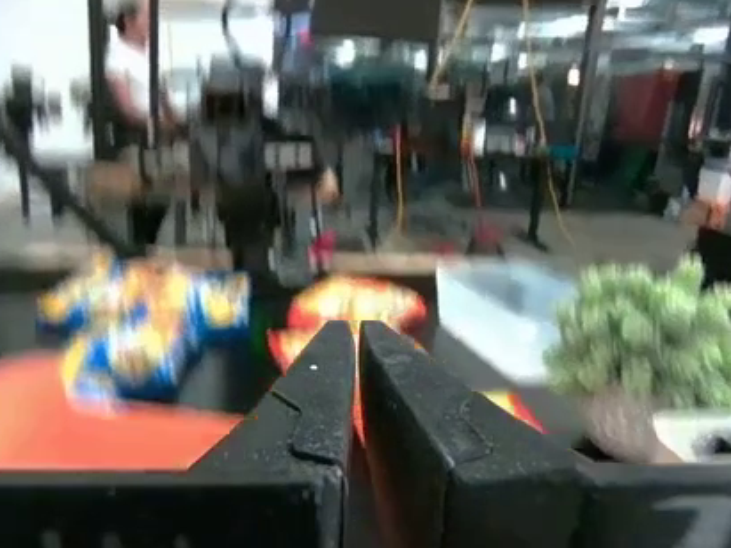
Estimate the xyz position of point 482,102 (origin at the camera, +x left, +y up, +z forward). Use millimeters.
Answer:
(-937, 1390, 4729)

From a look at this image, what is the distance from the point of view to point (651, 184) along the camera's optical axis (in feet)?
17.04

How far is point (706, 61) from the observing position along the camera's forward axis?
16.210 feet

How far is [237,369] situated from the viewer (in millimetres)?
533

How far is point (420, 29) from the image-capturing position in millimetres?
4457

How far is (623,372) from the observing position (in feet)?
1.33

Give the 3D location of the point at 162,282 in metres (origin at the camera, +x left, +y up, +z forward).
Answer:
(0.239, -0.009, 0.662)

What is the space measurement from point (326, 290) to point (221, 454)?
2.009 ft

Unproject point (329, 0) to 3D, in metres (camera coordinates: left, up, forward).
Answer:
(0.273, 2.063, 4.280)

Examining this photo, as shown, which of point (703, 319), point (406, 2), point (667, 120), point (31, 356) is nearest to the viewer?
point (703, 319)

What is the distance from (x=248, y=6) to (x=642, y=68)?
3.24 metres

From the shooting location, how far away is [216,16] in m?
3.94

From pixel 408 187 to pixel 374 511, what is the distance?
4546mm

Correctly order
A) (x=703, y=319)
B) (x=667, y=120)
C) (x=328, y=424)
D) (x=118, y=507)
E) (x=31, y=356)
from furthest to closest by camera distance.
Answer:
(x=667, y=120) → (x=31, y=356) → (x=703, y=319) → (x=328, y=424) → (x=118, y=507)

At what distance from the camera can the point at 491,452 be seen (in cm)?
6.3

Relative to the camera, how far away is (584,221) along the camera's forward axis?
5321mm

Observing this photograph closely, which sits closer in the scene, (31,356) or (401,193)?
(31,356)

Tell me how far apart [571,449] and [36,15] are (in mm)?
3161

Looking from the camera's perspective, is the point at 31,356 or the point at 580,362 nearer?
the point at 580,362

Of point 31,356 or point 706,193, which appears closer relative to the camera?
point 31,356

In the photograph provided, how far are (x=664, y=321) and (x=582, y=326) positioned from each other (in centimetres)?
5.2

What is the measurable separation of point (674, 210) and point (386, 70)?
9.424 ft

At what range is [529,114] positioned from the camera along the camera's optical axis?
15.833 ft
